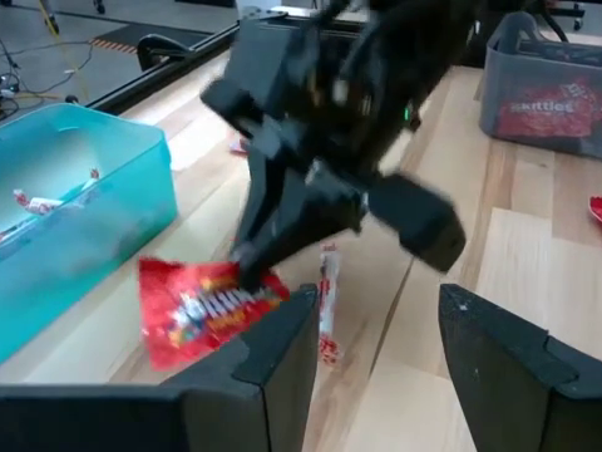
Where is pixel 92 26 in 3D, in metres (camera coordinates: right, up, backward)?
(-1.761, 1.692, -3.645)

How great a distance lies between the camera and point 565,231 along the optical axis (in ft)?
0.909

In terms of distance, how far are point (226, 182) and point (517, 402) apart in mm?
319

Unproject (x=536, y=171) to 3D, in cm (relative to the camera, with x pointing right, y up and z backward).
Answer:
(20.5, 4.8, -33.4)

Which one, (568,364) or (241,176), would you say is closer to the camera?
(568,364)

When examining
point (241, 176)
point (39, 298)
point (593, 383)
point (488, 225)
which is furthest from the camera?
point (241, 176)

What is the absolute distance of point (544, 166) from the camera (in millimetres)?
337

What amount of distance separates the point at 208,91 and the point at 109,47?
3581 mm

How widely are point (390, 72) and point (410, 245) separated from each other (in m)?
0.092

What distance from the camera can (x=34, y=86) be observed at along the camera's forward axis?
2.826 metres

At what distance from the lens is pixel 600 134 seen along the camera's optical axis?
0.324 m

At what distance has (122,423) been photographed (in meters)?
0.037

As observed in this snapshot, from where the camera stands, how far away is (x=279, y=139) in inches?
9.19

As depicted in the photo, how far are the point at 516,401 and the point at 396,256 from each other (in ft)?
0.704

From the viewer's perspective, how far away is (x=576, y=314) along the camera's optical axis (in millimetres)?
226

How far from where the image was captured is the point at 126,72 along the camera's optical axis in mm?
2916

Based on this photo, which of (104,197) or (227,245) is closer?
(104,197)

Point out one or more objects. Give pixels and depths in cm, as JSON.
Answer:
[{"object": "packet", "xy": [210, 308], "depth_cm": 22.2}, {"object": "roll", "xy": [329, 303], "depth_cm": 25.2}]
